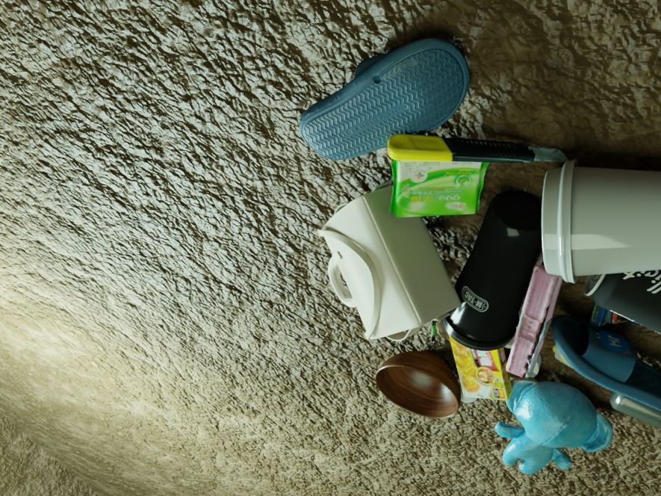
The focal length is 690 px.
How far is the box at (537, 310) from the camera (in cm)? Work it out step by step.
Edges: (542, 259), (507, 372)
Real span parallel to the image plane ≈ 15.2 cm
Apparent span = √((542 - 507)² + (372 - 259)²) = 118 px
Distance = focal length · real span / apparent span = 690 · 15.2 / 118 = 88.9 cm
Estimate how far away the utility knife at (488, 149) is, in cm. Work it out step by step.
Edges: (387, 146), (564, 153)
Real span parallel to the image plane ≈ 19.3 cm
Apparent span = √((564 - 387)² + (153 - 146)²) = 177 px
Distance = focal length · real span / apparent span = 690 · 19.3 / 177 = 75.2 cm
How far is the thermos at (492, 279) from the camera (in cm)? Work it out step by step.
Edges: (523, 191), (472, 349)
Real span parallel to the image plane ≈ 21.0 cm
Apparent span = √((523 - 472)² + (349 - 191)²) = 166 px
Distance = focal length · real span / apparent span = 690 · 21.0 / 166 = 87.3 cm
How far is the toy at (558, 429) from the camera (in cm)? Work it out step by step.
Edges: (495, 429), (613, 429)
Real span parallel to the image plane ≈ 18.8 cm
Apparent span = 613 - 495 = 118 px
Distance = focal length · real span / apparent span = 690 · 18.8 / 118 = 109.9 cm
